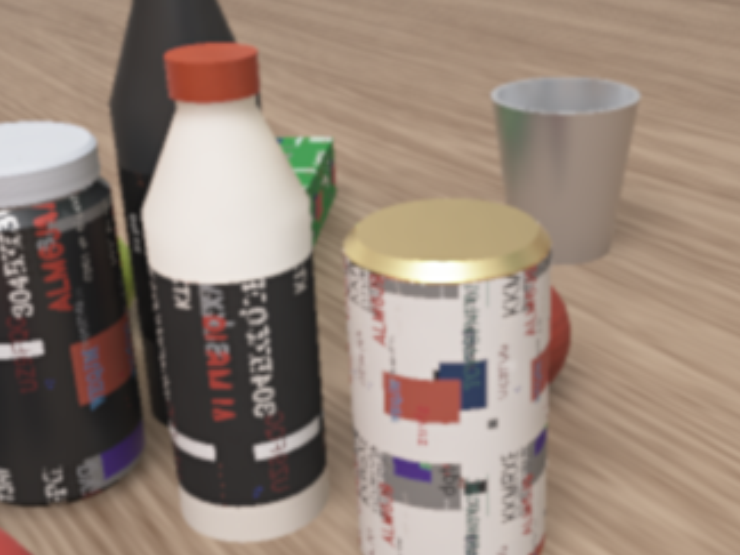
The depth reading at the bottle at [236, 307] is 383 mm.
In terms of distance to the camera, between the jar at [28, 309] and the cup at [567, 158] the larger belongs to the cup.
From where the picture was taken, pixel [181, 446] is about 415 mm away.
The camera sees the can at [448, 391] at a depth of 348 mm.
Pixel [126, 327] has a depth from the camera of 447 mm.
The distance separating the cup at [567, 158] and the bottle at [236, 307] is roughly 285 mm.
